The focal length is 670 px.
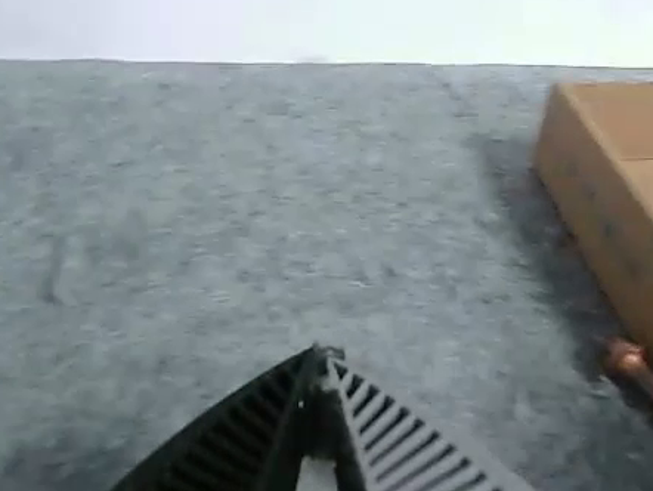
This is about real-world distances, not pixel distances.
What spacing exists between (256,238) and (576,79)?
0.907 ft

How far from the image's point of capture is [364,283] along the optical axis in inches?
11.69

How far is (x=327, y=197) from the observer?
0.346 meters

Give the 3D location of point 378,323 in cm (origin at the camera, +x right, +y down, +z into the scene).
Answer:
(2.2, 3.3, 27.8)

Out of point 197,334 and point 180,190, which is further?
point 180,190

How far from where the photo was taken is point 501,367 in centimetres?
26.1

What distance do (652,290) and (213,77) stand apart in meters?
0.301

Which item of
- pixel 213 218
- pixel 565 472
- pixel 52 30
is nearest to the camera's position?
pixel 565 472

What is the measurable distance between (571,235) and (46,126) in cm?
29.4

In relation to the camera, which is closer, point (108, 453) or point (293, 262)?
point (108, 453)

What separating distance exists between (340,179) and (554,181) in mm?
113

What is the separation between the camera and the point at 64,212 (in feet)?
1.085

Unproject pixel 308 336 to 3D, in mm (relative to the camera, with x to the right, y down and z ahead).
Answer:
(-8, 37, 272)

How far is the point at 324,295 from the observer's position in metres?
0.290

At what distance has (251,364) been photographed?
26.0 cm

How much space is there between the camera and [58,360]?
26.1 cm

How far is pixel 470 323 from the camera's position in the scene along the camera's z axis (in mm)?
279

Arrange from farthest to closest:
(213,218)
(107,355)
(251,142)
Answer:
(251,142) → (213,218) → (107,355)

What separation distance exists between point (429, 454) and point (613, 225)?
0.220 m

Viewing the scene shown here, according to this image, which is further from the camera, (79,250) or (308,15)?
(308,15)

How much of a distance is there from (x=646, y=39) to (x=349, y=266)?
312 millimetres

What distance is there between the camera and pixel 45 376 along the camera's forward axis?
0.254 meters

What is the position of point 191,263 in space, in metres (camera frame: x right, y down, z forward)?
(-0.061, 0.008, 0.305)
